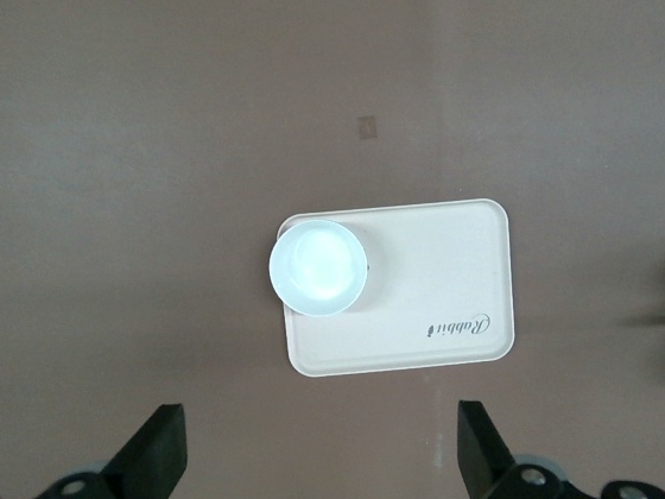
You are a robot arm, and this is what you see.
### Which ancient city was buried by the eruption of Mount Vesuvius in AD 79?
Pompeii was buried by the eruption of Mount Vesuvius in AD 79.

### Which way must you shift to be aligned with the white bowl seen at 317,265: left or right? Answer in JSON.
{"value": "left"}

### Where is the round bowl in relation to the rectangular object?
The bowl is sitting on the left end of the white tray, slightly over its edge.

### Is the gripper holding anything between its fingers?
No, nothing is held.

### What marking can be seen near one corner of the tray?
There is dark, curly lettering that looks like the word "Rabbit", seen upside down.

